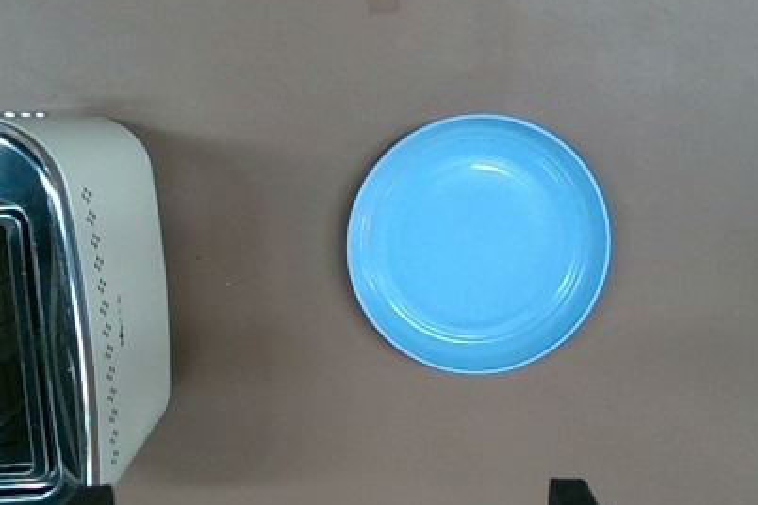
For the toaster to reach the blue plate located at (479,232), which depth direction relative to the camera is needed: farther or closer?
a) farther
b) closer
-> a
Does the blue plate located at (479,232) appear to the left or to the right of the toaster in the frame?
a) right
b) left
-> a
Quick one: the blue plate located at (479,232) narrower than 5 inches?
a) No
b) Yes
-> a
